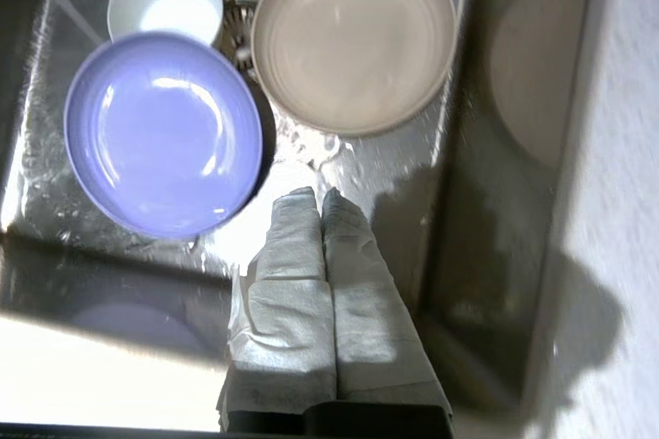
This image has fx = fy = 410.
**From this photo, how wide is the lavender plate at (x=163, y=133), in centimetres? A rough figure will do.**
Roughly 19 cm.

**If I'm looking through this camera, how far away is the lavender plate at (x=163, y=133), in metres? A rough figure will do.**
The lavender plate at (x=163, y=133) sits about 0.40 m away.

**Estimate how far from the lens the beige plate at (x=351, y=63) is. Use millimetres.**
About 420 mm.

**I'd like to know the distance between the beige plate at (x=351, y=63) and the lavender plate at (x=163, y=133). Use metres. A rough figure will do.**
approx 0.20 m

